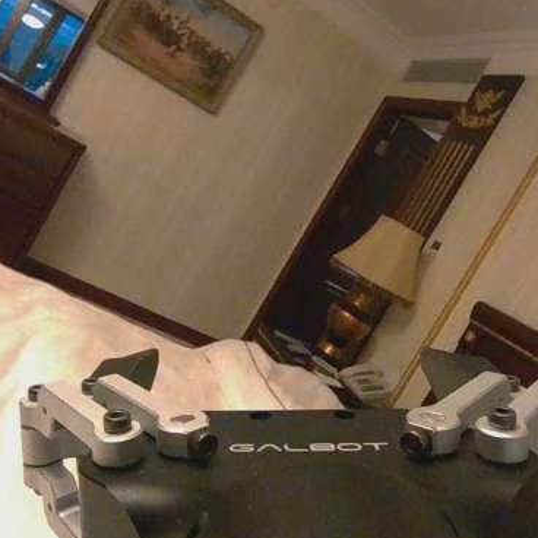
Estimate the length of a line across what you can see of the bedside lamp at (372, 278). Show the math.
True size ≈ 59.5 cm
Edges: (326, 325), (419, 232)
Size in the image = √((419 − 326)² + (325 − 232)²) = 132 px
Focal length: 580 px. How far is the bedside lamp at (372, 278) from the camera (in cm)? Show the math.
Depth = focal length × true size / size in the image = 580 × 59.5 / 132 = 261.4 cm
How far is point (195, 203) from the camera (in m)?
3.566
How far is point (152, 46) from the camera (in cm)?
323.5
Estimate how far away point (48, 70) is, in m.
3.077
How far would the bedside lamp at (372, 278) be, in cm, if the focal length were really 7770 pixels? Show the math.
Depth = focal length × true size / size in the image = 7770 × 59.5 / 132 = 3502.4 cm
